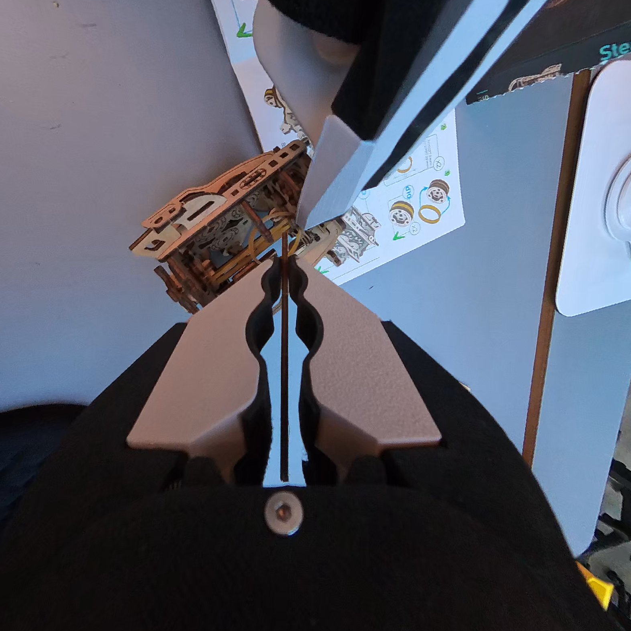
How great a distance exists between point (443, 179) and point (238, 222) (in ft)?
0.58

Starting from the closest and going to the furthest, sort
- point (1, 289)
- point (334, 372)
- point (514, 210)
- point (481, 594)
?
point (481, 594)
point (334, 372)
point (1, 289)
point (514, 210)

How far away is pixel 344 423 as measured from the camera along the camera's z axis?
2.77 inches

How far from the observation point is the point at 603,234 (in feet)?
1.10

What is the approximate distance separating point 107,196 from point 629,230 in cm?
45.9

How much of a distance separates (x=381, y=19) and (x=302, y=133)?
143 millimetres

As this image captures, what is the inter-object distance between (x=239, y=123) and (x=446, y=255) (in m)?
0.19

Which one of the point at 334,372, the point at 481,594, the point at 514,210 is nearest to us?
the point at 481,594

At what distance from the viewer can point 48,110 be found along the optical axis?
0.14 metres

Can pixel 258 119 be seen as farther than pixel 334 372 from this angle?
Yes

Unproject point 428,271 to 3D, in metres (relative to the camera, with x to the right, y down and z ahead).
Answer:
(0.091, -0.037, 0.273)

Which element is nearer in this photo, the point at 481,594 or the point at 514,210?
the point at 481,594

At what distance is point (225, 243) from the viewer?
150 mm

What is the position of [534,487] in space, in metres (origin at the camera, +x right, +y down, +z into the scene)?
(0.038, 0.030, 0.063)

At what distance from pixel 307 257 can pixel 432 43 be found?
0.11 metres

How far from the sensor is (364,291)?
255 mm

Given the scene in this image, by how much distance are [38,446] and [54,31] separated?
21.8cm

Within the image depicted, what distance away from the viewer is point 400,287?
267 mm

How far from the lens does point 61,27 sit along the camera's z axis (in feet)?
0.44

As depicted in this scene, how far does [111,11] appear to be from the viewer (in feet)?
0.46

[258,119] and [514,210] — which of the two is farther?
[514,210]

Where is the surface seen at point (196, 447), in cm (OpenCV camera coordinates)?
(-2.4, 2.6, 6.5)

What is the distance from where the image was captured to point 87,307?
0.596ft
